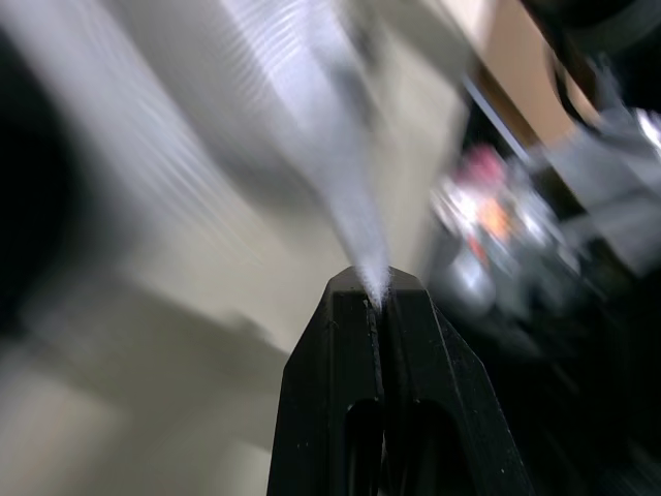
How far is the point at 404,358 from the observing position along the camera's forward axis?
64mm

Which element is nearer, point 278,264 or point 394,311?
point 394,311

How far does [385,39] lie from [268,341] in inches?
7.07

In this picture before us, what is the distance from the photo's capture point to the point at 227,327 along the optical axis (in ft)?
0.375

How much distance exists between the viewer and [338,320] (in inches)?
2.74

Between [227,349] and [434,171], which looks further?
[434,171]

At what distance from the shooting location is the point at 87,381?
90mm

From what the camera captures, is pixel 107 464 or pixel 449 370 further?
pixel 107 464

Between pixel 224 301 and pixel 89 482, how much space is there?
2.01 inches

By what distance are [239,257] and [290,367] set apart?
62 mm

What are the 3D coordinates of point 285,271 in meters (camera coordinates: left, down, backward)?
(0.015, 0.008, -0.131)

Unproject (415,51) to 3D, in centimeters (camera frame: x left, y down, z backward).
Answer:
(-4.9, -11.7, -24.0)

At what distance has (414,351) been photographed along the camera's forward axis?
64 millimetres

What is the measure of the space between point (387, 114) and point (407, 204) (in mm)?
48

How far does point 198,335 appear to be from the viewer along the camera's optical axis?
4.27 inches

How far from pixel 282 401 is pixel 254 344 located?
58 mm

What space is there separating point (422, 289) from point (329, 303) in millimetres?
18

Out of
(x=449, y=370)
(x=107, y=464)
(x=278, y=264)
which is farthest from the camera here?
(x=278, y=264)

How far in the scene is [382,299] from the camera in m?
0.076

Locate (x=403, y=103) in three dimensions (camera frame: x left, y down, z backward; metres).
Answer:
(-0.037, -0.076, -0.214)

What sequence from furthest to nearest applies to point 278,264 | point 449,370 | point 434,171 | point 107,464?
point 434,171
point 278,264
point 107,464
point 449,370

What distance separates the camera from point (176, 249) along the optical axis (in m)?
0.110

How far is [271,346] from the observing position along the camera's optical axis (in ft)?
0.395
